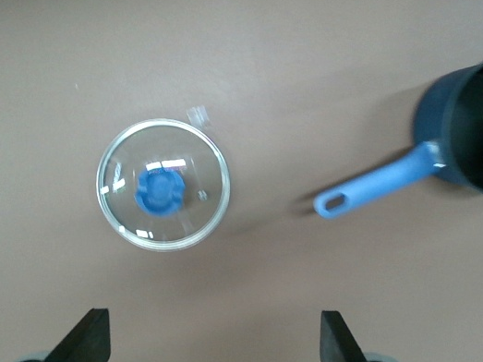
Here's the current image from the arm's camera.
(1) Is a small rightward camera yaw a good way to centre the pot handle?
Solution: Yes.
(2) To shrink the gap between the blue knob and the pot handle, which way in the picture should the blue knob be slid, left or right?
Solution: Right.
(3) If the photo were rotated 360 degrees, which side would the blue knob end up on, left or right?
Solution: Left.
